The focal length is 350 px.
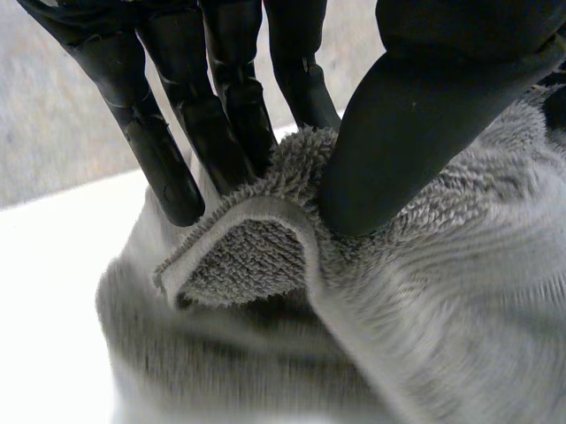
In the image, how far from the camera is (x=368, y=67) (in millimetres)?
826

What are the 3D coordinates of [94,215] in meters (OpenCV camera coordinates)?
(-0.238, 0.000, 0.433)

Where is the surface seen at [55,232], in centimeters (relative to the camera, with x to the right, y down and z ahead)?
(-26.7, 2.1, 40.2)

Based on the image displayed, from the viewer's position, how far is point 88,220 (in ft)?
1.38

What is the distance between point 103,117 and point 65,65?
0.09 m

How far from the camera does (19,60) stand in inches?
19.63

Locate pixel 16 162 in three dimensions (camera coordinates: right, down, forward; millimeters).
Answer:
(-413, -80, 531)

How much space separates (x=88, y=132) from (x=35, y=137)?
7.4 centimetres

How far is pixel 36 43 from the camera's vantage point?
50.3 centimetres

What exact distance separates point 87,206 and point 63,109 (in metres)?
0.18

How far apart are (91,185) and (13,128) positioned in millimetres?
132

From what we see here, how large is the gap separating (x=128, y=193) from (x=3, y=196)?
21.5 cm

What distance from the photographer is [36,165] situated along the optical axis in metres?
0.55

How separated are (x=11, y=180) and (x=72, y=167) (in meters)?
0.09

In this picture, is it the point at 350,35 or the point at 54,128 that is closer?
the point at 54,128

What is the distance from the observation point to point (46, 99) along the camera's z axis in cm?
52.7

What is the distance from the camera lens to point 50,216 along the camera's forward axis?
46.5 centimetres

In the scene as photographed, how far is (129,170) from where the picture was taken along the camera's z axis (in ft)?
2.02

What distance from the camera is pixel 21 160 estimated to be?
53.3 cm

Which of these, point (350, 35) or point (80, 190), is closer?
point (80, 190)
